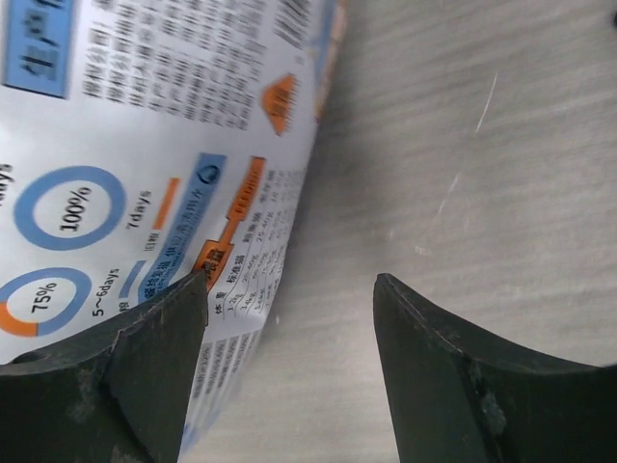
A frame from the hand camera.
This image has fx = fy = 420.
The range from the camera to point (603, 85) is 199 millimeters.
Compared with point (547, 37), point (297, 372) is farther from the lens by 57 millimeters.
By my estimate, point (350, 186) is 234 millimeters from the camera.
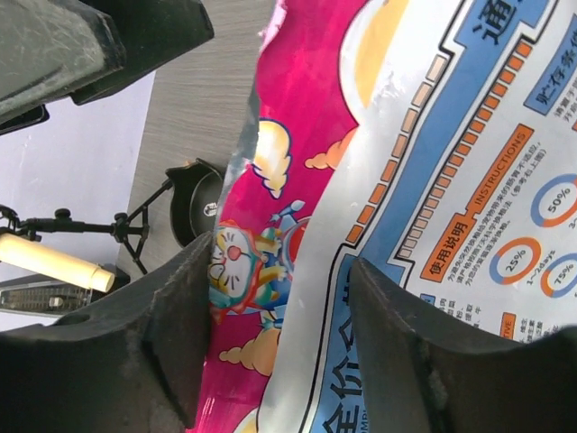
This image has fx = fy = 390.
The range from the camera to point (389, 344) is 75 millimeters.
Compared with point (524, 46), point (168, 164) is farther from the lens by 569 millimeters.
By my estimate, point (50, 132) is 707 millimeters from the camera.
